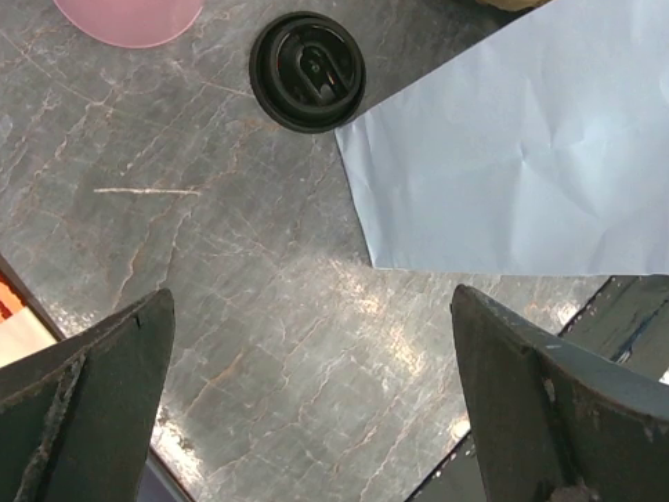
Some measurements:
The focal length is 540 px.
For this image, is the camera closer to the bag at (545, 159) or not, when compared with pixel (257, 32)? Yep.
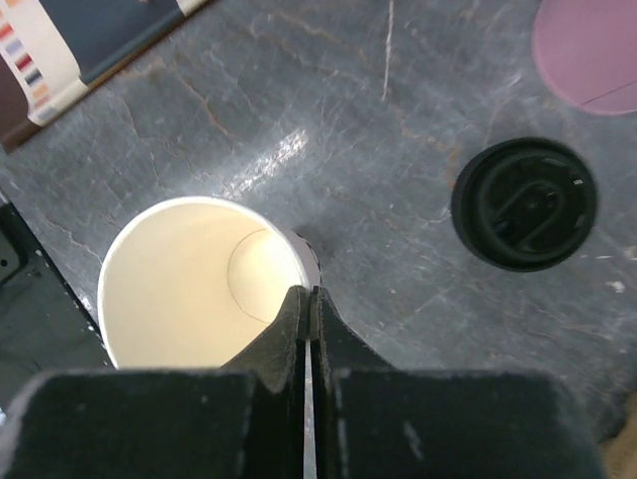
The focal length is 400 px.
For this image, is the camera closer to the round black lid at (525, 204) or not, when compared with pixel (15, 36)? Yep.
